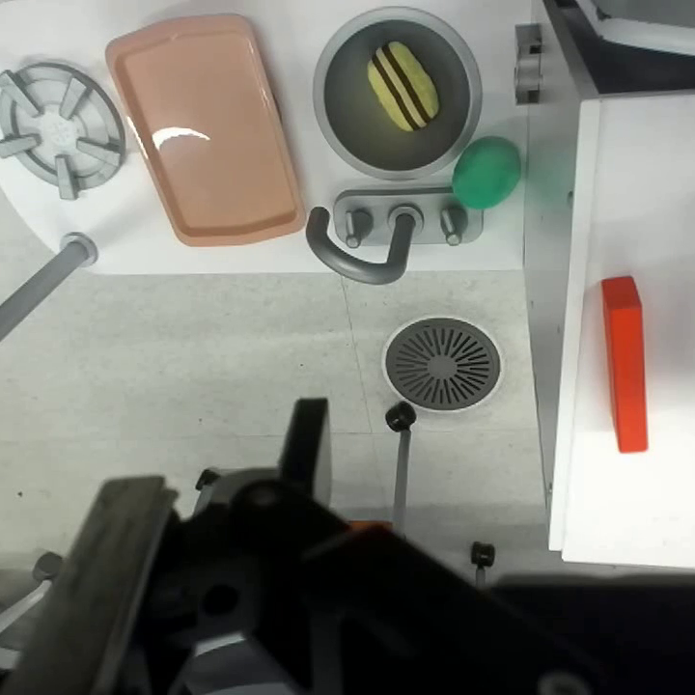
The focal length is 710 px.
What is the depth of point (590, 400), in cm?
39.1
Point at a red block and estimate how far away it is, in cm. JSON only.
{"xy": [624, 310], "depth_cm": 33.1}
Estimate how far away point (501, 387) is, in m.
1.416
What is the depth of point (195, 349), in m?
1.517
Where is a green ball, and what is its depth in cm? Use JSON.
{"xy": [490, 162], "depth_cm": 66.3}
